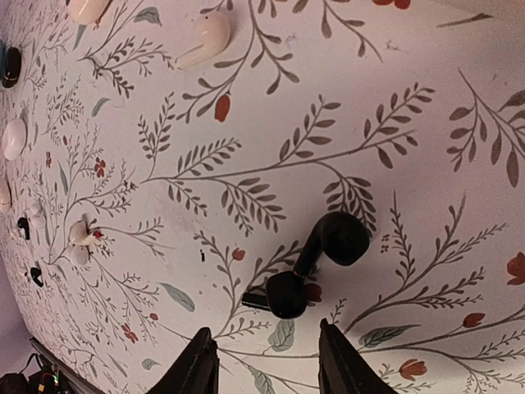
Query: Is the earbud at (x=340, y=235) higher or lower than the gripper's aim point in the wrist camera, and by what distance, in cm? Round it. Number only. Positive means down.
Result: -4
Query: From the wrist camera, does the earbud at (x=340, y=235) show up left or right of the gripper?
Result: right
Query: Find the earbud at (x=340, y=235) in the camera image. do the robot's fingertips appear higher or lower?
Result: lower
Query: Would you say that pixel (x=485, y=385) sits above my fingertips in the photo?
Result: no
